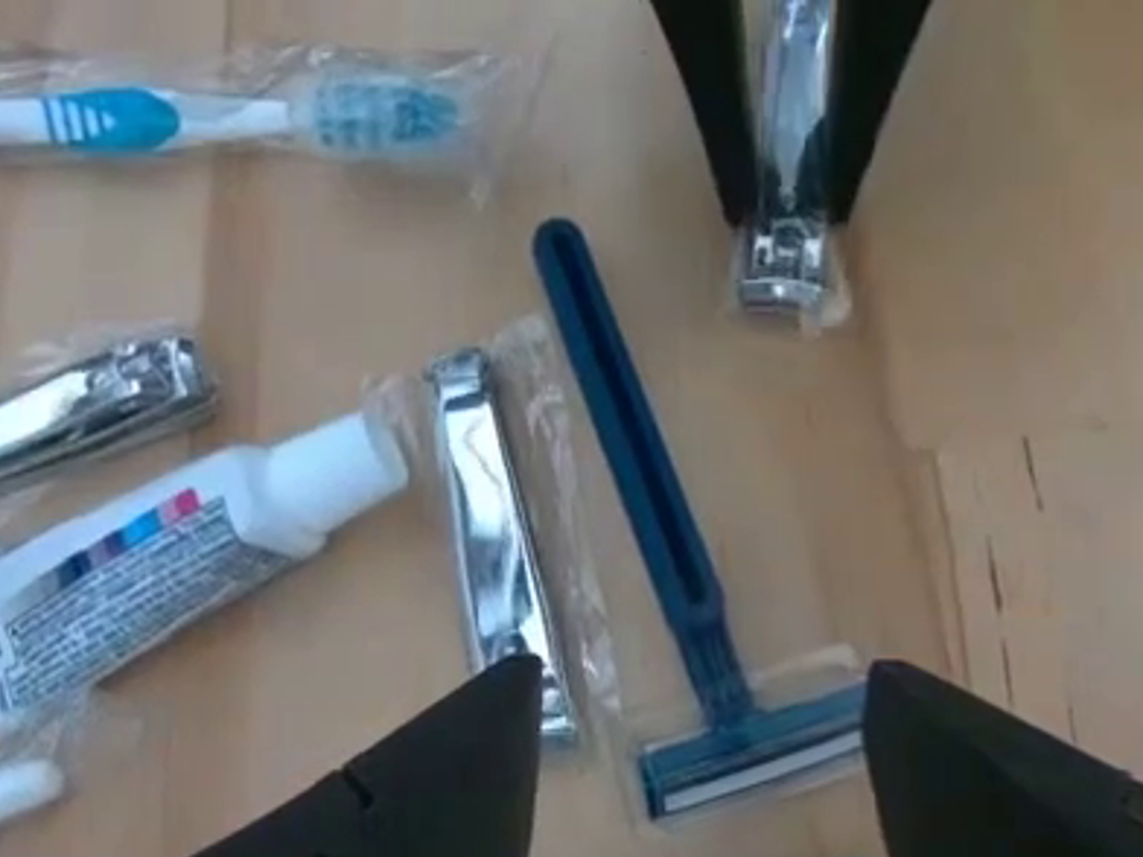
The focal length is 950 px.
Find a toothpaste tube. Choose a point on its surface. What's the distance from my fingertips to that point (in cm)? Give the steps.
Where the fingertips would meet: pixel (726, 692), depth ≈ 10.9 cm
Toothpaste tube: pixel (21, 625), depth ≈ 16.7 cm
Ahead = object depth − fingertip depth = 16.7 − 10.9 = 5.8 cm
Right of the fingertips ≈ -11.9 cm
Down from the fingertips ≈ -0.2 cm
Straight-line distance = √(ahead² + right² + down²) = √(5.8² + (-11.9)² + (-0.2)²) = 13.2 cm
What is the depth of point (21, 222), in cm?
21.2
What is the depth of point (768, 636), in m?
0.164
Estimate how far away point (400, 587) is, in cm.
17.4
